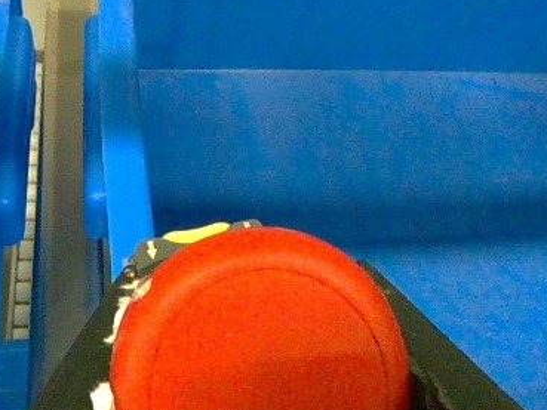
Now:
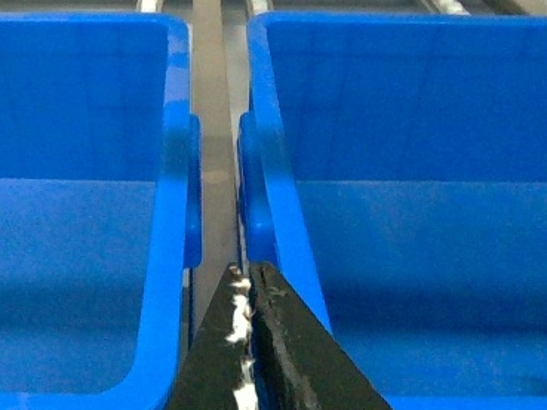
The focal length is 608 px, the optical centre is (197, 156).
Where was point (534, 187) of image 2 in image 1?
[427, 77]
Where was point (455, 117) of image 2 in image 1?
[355, 2]
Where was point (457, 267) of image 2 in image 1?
[340, 173]
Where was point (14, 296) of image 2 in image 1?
out of view
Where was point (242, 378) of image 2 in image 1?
on the gripper
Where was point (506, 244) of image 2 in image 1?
[392, 146]
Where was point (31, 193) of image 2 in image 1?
out of view
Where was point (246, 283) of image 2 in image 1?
on the gripper
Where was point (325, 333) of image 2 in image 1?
on the gripper
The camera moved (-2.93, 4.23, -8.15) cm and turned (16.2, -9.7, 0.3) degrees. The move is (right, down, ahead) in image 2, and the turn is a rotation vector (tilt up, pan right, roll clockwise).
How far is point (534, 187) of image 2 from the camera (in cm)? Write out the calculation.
Same point in image 1: (427, 77)
Lens distortion: small
Without the rotation = (427, 77) rotated by (-16.2, 9.7, -0.3) degrees = (556, 250)
Parallax in y = 250 - 187 = 63 px
Pixels from centre = 250 - 156 = 94 px
Depth = (focal length * move down - pixels from centre * move ahead) / parallax = (608 * 4.23 - 94 * (-8.15)) / 63 = (2571.84 - (-766.1)) / 63 = 3337.94 / 63 = 53.0 cm
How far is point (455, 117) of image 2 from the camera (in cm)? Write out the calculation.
Same point in image 1: (355, 2)
Lens distortion: small
Without the rotation = (355, 2) rotated by (-16.2, 9.7, -0.3) degrees = (464, 173)
Parallax in y = 173 - 117 = 56 px
Pixels from centre = 173 - 156 = 17 px
Depth = (focal length * move down - pixels from centre * move ahead) / parallax = (608 * 4.23 - 17 * (-8.15)) / 56 = (2571.84 - (-138.55)) / 56 = 2710.39 / 56 = 48.4 cm
